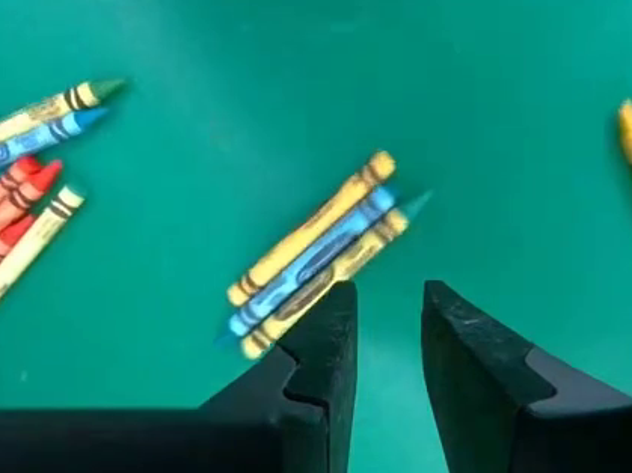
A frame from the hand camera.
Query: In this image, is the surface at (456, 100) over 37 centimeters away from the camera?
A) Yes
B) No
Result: B)
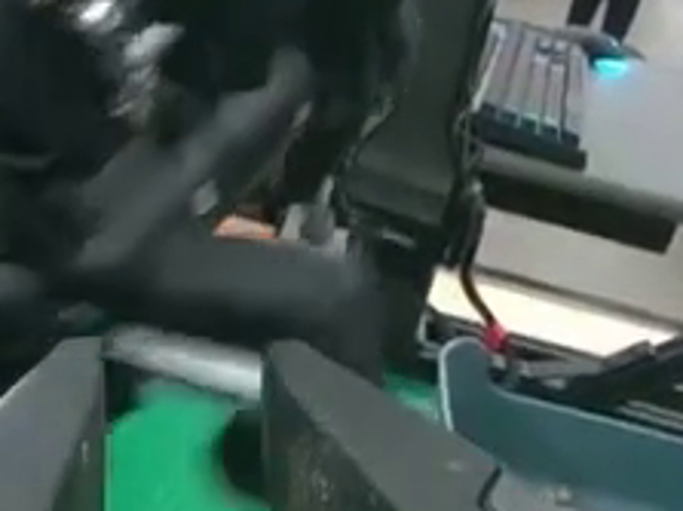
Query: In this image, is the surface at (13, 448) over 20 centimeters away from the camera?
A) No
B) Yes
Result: A)
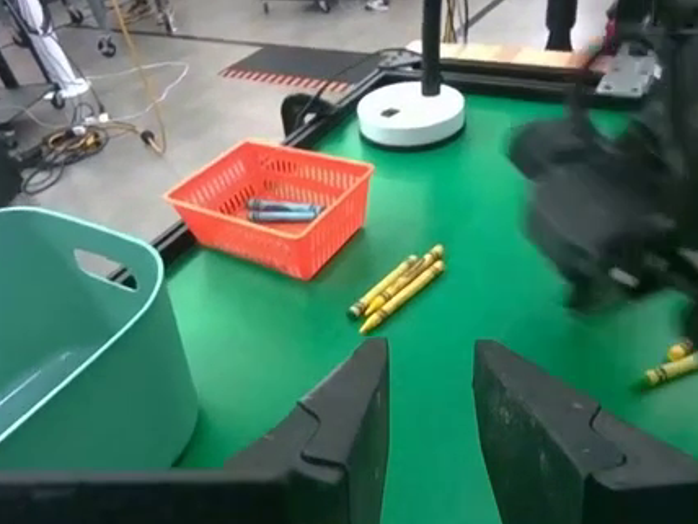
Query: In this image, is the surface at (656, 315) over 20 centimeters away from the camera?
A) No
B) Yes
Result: B)
